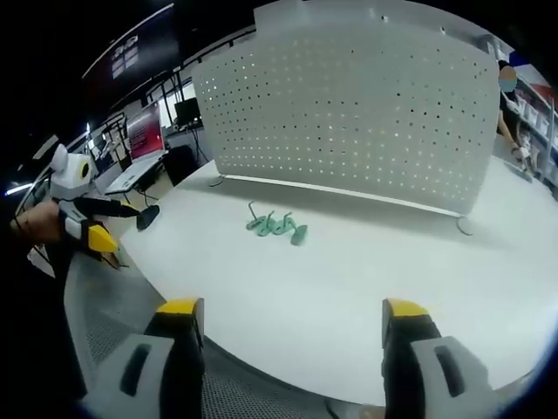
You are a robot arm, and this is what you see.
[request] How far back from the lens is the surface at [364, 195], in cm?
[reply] That's 38.9 cm.
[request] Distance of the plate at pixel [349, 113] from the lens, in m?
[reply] 0.291 m from the camera.
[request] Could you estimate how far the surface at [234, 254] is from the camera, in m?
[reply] It's 0.316 m away.
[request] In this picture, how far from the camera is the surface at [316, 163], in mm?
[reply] Looks like 394 mm.
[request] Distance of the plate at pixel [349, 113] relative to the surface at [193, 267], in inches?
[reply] Just about 16.0 in.
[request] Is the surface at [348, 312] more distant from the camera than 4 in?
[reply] yes
